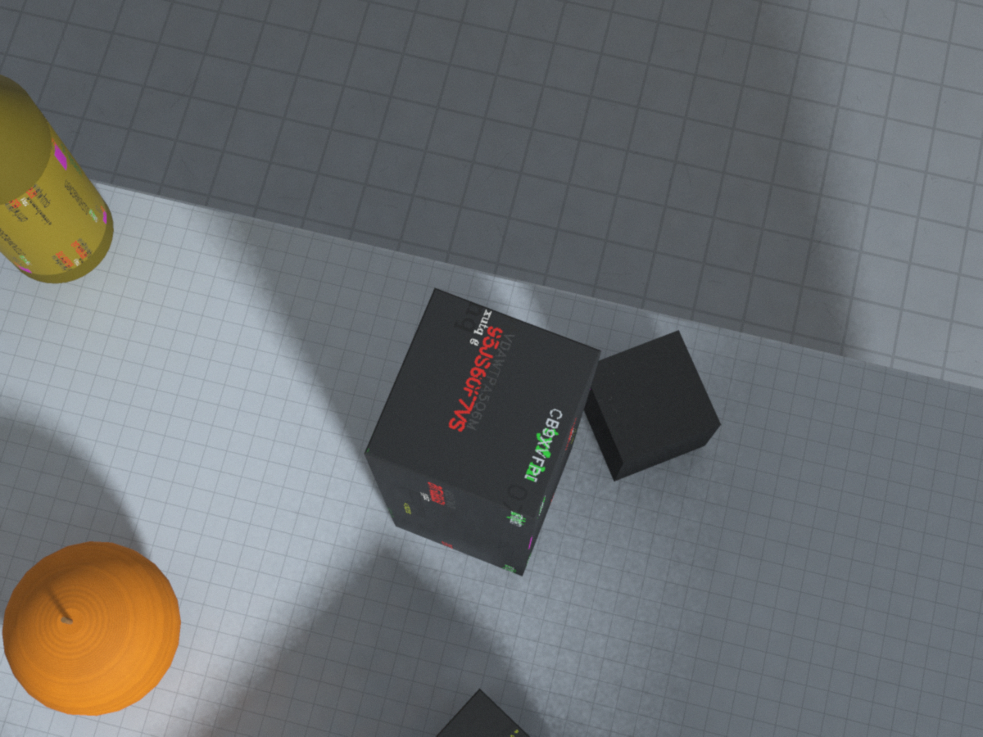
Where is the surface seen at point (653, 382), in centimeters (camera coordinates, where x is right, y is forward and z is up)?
(7.9, 67.7, -0.7)

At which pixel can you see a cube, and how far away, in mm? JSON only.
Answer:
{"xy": [649, 406], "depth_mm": 674}

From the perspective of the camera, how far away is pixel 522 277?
4.757ft

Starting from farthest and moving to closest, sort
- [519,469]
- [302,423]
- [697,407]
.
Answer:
[302,423] → [697,407] → [519,469]

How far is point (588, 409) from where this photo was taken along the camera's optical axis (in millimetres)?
709

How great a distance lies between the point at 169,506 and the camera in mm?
712

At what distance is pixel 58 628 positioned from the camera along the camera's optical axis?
0.622 m

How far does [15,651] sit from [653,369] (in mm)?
325

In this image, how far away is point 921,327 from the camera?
1.438 meters

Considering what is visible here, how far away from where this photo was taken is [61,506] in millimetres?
712

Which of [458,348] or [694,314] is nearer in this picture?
[458,348]

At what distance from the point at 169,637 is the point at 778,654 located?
29.8 cm

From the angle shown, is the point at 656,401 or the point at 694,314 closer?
the point at 656,401

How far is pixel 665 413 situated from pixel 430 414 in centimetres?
18.0

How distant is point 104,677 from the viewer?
0.626 m

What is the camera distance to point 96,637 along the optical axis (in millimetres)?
623

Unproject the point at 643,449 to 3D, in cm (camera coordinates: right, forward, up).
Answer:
(7.3, 66.8, -3.9)

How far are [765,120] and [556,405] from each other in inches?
41.03
